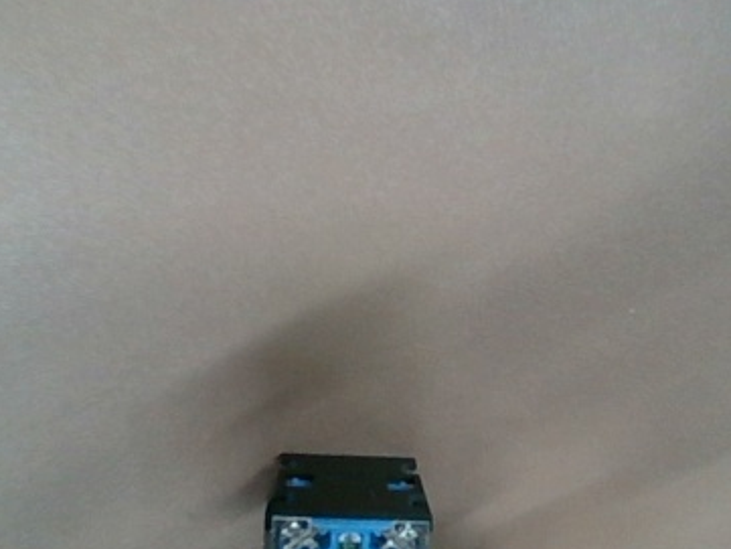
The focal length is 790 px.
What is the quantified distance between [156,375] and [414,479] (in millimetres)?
63

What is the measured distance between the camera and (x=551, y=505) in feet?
0.62

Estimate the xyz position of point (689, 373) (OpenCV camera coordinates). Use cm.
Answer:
(7.6, 2.3, 18.4)

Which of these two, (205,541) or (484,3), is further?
(205,541)

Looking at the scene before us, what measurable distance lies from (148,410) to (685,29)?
14.4cm

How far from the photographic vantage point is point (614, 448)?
0.19 meters

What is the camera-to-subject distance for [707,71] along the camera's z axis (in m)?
0.17

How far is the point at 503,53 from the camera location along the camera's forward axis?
165 mm

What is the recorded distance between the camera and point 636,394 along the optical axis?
185 millimetres

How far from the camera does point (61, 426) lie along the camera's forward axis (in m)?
0.18

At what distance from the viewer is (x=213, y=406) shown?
180mm

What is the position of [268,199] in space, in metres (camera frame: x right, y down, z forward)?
(-0.021, -0.016, 0.169)

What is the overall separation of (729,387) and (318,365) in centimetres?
9.7

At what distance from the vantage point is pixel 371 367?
18.0cm

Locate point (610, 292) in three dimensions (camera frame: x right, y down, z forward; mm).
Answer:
(55, 4, 179)

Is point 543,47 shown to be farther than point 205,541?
No

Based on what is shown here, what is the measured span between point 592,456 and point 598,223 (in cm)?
5.7

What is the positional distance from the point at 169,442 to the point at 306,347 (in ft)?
0.13

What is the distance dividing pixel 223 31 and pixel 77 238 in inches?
2.12

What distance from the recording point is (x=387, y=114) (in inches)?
6.57

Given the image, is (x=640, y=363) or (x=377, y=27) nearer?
(x=377, y=27)
